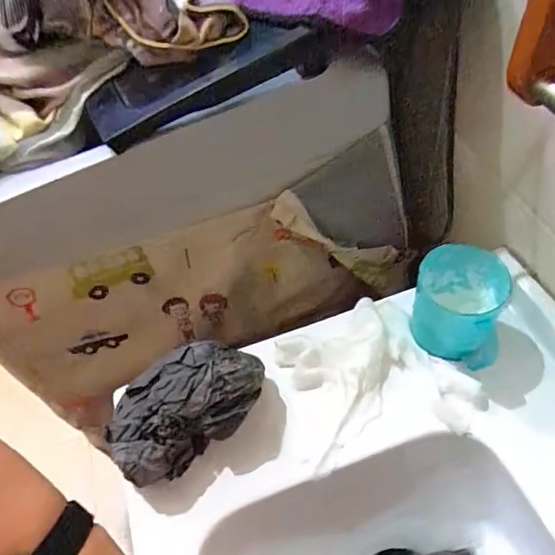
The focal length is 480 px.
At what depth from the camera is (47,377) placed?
614 mm

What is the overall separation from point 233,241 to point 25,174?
0.213m

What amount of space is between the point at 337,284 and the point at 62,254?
32.6 centimetres

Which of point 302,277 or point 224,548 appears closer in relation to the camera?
point 224,548

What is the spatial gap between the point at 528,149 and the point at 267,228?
0.902 feet

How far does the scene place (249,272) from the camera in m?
0.584

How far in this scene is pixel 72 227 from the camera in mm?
484

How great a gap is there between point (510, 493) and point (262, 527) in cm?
26.2

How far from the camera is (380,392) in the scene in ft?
1.544

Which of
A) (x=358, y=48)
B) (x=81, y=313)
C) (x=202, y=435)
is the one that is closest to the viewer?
(x=202, y=435)

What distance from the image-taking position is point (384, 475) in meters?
0.486

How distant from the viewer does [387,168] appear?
21.76 inches

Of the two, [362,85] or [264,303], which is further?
[264,303]

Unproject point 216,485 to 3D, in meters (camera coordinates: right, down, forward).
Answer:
(-0.055, 0.188, 0.434)

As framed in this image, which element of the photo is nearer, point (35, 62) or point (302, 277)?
point (35, 62)

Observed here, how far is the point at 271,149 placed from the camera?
499mm

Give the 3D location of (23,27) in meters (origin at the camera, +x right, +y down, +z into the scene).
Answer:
(-0.241, -0.237, 0.469)

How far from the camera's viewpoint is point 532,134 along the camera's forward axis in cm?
45.4

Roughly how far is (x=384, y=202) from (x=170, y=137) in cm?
25.6

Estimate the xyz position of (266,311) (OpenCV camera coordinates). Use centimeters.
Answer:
(-1.4, 4.6, 64.2)

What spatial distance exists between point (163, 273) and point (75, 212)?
11.7 centimetres

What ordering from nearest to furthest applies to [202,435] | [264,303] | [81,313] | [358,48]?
[202,435], [358,48], [81,313], [264,303]

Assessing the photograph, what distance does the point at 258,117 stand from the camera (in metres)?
0.469
